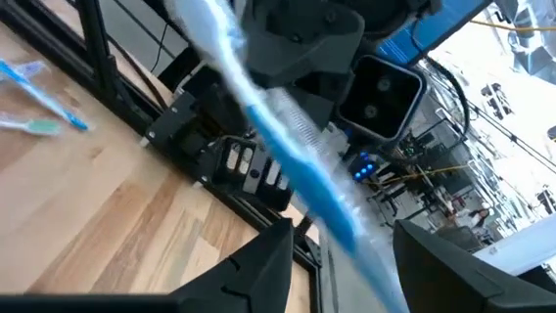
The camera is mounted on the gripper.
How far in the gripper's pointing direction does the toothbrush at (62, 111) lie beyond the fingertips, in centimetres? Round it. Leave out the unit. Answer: 30
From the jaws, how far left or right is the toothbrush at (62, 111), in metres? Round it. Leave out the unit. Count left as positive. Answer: +0.33
